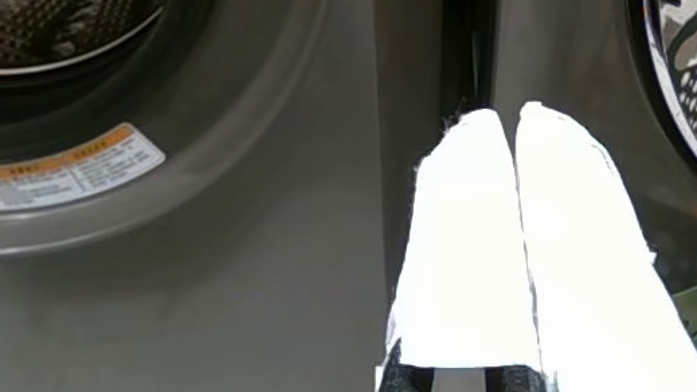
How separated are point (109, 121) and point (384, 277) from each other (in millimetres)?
231

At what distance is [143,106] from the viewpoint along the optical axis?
59.6cm

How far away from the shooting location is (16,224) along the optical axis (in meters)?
0.642

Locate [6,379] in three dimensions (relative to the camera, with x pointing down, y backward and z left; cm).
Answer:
(15.1, -75.1, 28.1)

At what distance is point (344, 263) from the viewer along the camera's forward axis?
66.0 cm

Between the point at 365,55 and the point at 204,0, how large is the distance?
10.4 cm

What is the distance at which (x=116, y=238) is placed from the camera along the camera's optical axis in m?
0.635

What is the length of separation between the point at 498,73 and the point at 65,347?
1.375 feet

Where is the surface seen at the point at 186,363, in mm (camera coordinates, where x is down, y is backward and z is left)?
(138, -737, 132)

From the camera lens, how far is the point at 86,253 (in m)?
0.648

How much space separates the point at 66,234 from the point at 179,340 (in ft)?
0.453

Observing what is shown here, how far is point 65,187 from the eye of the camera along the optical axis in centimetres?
63.4

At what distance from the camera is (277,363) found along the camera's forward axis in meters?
0.742

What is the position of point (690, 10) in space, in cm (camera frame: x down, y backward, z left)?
(-10.2, -45.3, -18.8)

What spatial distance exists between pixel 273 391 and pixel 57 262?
0.222 meters

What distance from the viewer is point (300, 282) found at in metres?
0.674

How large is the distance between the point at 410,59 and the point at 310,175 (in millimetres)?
110

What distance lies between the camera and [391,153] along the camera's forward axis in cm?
58.9
